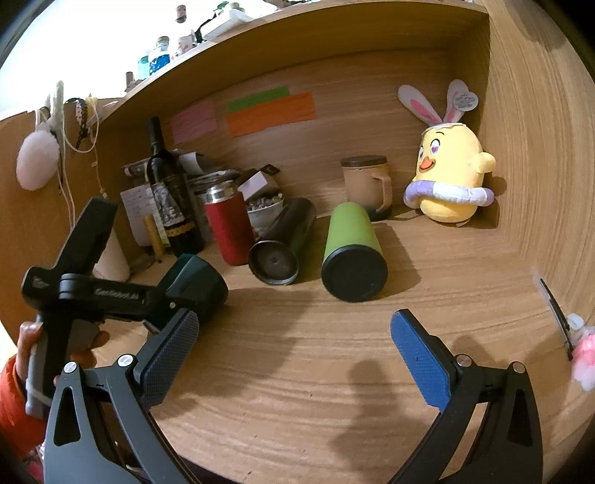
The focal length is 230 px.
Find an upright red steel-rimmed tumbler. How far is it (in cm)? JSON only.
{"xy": [225, 223], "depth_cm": 32.9}
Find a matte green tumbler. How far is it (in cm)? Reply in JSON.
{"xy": [351, 253], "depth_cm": 20.6}
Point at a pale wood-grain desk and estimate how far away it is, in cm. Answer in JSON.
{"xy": [298, 391], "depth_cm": 14.8}
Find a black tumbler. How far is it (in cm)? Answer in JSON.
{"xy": [286, 238], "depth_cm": 27.9}
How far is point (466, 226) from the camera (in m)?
0.32
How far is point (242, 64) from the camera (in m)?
0.32
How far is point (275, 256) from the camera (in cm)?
28.1
